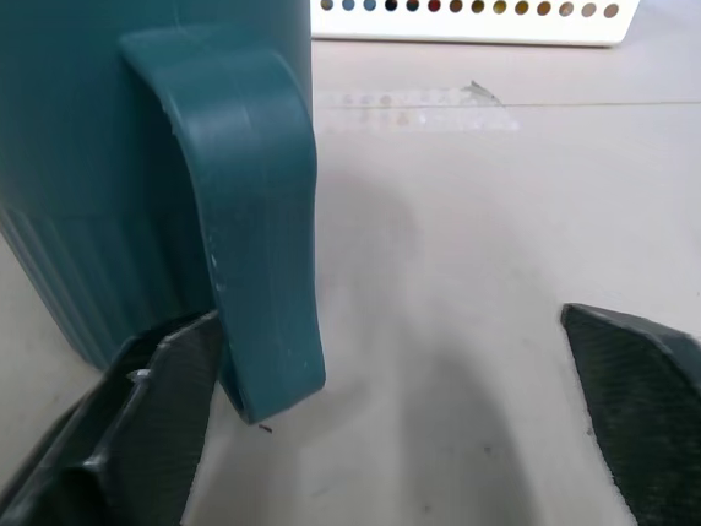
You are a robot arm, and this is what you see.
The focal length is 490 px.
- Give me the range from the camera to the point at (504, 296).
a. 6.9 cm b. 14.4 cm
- b
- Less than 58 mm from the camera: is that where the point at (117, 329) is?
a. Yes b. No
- b
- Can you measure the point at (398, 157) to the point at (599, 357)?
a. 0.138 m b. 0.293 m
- a
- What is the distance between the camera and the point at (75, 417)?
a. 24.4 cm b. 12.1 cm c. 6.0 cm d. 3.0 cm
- c
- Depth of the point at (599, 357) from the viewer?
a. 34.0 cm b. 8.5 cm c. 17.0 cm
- b
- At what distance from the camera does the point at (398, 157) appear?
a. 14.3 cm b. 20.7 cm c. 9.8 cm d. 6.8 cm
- b
